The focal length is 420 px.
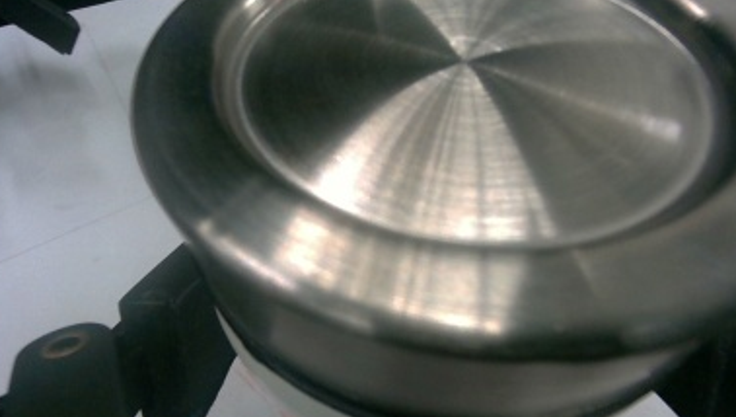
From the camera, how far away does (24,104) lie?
0.949 feet

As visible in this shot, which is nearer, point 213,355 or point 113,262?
point 213,355

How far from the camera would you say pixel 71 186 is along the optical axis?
24.0 centimetres

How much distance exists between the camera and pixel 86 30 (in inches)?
13.69

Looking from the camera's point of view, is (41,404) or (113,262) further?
(113,262)

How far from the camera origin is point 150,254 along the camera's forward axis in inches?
8.20

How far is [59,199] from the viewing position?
0.768ft

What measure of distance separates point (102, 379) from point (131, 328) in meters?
0.011

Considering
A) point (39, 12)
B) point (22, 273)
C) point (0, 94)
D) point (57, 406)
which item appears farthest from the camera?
point (0, 94)

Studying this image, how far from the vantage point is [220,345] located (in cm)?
8.1

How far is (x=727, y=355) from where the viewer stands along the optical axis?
0.210 ft

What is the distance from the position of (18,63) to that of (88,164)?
14.1 cm

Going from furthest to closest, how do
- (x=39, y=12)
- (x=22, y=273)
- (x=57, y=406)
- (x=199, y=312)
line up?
(x=39, y=12)
(x=22, y=273)
(x=199, y=312)
(x=57, y=406)

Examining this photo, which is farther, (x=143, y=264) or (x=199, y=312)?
(x=143, y=264)

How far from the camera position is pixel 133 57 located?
12.61 inches

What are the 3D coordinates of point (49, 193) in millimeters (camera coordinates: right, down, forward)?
(-175, -8, 237)

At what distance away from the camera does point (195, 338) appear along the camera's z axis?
7.3cm

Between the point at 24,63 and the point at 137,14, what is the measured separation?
0.092 metres

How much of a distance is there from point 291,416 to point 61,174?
197 millimetres

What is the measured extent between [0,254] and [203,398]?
20.3 cm

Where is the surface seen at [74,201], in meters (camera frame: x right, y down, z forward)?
(-0.158, -0.004, 0.232)

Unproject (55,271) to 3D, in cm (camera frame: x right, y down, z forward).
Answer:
(-14.8, 3.0, 20.4)

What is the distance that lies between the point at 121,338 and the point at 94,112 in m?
0.270
